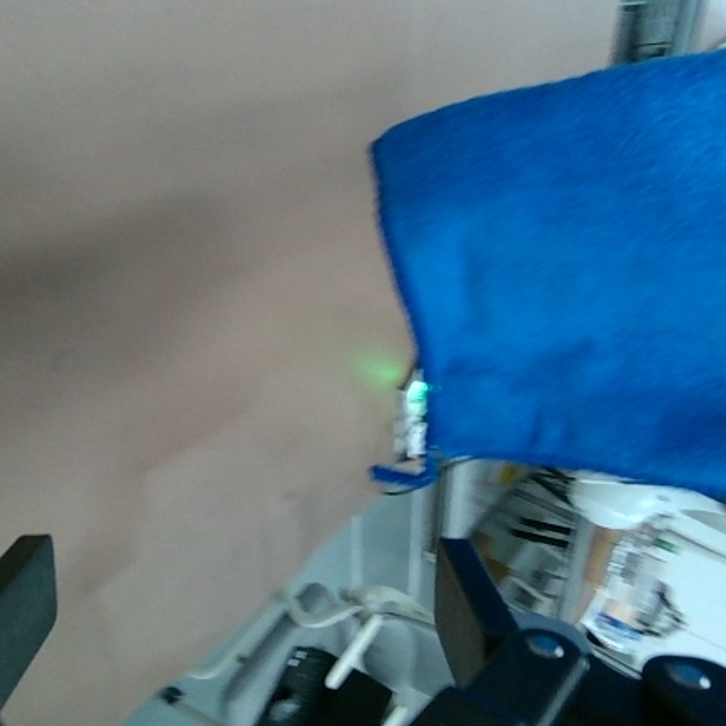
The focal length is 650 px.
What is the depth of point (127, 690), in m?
0.788
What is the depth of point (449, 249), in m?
0.270
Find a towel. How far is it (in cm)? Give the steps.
Location: (601, 232)
Opposite edges: (593, 74), (593, 469)
Size in pixels = 469 - 74 = 395 px
Physical size ≈ 15.7 cm
Distance from the camera = focal length × physical size / size in pixels = 650 × 15.7 / 395 = 25.8 cm
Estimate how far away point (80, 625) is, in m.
0.703
